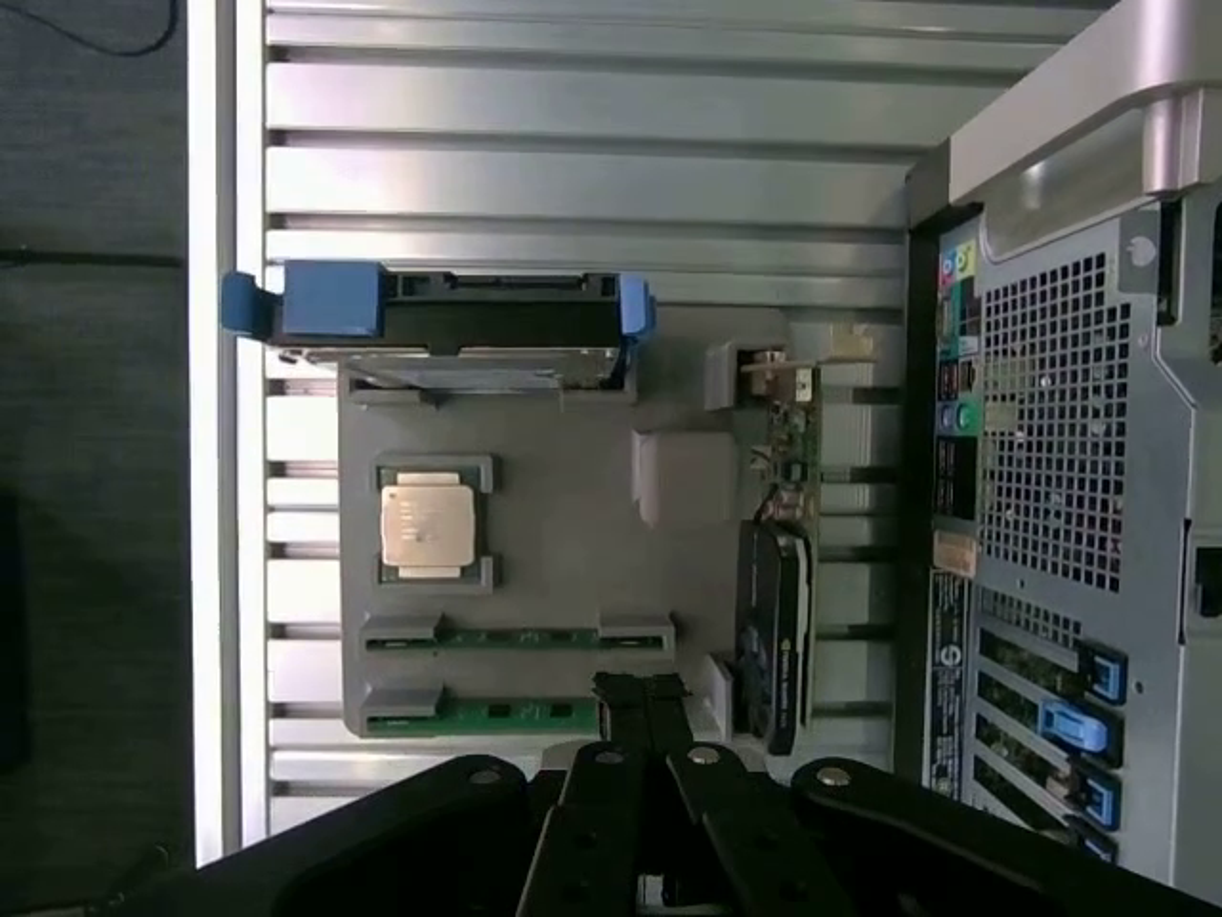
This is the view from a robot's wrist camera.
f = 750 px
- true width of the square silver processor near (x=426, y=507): 4.3 cm
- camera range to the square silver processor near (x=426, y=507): 34.8 cm
